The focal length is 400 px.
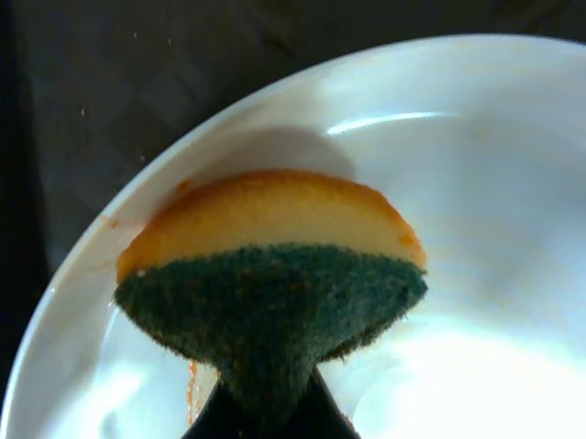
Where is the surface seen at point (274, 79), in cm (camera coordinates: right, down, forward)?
(-0.4, -3.0, 8.4)

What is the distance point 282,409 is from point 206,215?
0.124ft

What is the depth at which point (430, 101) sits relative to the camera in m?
0.089

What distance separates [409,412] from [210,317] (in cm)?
7.7

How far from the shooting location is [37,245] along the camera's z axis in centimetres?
8.5

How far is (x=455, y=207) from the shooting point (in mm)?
98

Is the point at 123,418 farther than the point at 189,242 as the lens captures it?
Yes

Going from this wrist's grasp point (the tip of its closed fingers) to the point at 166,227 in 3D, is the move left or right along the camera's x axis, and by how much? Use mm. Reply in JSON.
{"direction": "left", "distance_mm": 20}

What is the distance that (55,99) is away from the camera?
79 mm

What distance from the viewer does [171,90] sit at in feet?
0.271

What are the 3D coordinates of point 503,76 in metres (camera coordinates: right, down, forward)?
(0.046, -0.031, 0.088)

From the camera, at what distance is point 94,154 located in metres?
0.083

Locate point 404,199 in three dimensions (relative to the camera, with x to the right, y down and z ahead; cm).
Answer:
(2.7, -0.5, 9.6)

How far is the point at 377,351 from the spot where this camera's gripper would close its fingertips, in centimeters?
3.1

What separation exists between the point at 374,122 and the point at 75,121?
0.211 ft

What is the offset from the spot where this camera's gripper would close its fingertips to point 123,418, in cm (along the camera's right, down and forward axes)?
(-3.7, 1.7, 0.2)

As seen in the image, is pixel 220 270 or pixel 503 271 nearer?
pixel 220 270

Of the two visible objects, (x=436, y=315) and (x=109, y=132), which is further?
(x=436, y=315)

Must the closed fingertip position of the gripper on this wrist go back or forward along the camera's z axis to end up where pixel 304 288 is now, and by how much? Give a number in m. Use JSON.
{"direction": "back", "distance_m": 0.026}

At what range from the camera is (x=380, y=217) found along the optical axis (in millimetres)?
88

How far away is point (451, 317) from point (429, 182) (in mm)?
38

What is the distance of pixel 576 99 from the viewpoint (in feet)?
0.303

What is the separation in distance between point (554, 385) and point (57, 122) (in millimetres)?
149

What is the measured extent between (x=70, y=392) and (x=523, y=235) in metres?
0.119

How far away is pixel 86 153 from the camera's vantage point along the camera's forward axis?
8.3 cm
